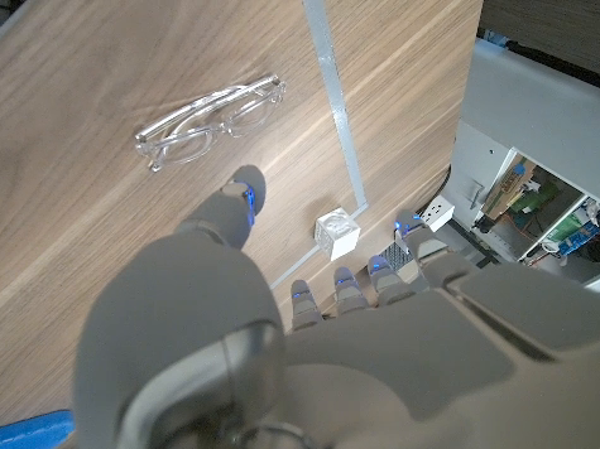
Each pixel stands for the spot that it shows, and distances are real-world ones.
How far off is the point at (106,202) from the point at (354,143)? Round it.
Roughly 32 centimeters in a straight line.
I need the actual distance from the point at (270,215) to the point at (336,80), not the on-screen one. Round it.
Looks like 18 centimeters.
I'm trying to figure out if the point at (336,80) or the point at (106,202) is closer to the camera. Which?
The closer one is the point at (106,202).
what's the real distance the point at (94,237) to the point at (596,226)
Round it.
roughly 213 centimeters
